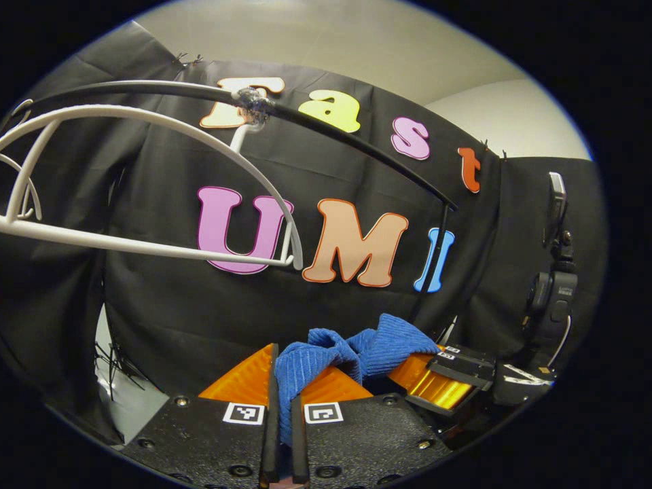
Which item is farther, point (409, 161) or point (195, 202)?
point (409, 161)

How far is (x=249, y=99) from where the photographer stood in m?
0.153

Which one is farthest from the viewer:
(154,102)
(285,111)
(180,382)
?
(180,382)

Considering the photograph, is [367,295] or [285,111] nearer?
[285,111]

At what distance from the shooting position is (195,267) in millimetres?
585

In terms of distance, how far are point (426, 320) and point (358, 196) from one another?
1.930 ft

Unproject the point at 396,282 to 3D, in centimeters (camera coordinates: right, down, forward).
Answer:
(25.0, 14.9, 72.2)

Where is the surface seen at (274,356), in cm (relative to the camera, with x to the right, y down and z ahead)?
(-2.9, 8.0, 11.5)

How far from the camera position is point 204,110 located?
557mm

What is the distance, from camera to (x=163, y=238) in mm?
572

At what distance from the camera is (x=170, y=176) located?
0.559 m

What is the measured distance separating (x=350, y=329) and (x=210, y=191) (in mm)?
708

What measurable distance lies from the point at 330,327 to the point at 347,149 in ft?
2.229

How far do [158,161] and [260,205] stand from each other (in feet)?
1.404

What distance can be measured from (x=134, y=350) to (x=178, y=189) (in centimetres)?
79.6

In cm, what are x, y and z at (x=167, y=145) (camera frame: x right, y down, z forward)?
(-53.6, -41.3, 53.4)

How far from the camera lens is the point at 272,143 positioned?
624 mm

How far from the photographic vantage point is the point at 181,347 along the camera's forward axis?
1.914ft

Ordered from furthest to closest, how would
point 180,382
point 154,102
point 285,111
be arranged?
point 180,382 → point 154,102 → point 285,111

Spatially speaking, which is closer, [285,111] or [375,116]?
[285,111]

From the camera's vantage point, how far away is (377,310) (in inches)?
28.13

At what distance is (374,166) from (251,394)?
2.458 feet

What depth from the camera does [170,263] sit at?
0.564m
